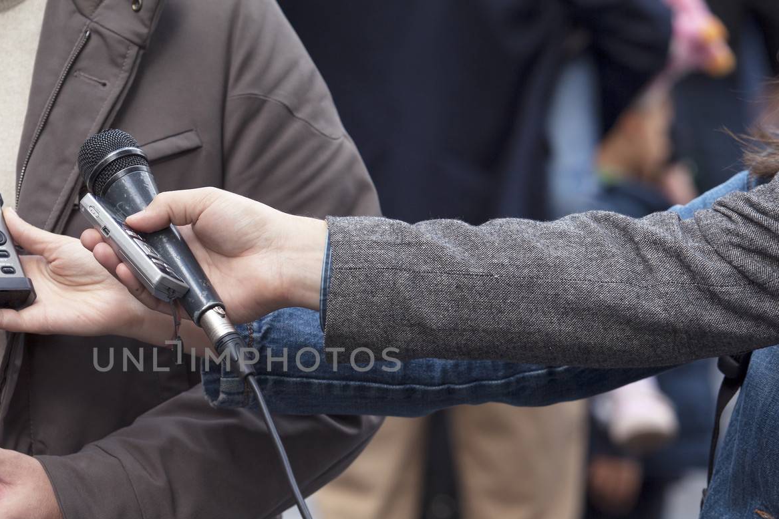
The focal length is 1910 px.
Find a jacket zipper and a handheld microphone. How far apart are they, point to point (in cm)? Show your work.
Jacket zipper: at (49, 108), depth ≈ 144.9 cm
Handheld microphone: at (135, 194), depth ≈ 133.5 cm
Offset across the image ≈ 10.4 cm
Depth offset = 144.9 - 133.5 = 11.4 cm
Distance = √(offset across the image² + depth offset²) = √(10.4² + 11.4²) = 15.4 cm
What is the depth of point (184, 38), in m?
1.478
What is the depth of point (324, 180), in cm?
147.8
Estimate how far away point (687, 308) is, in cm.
122.5
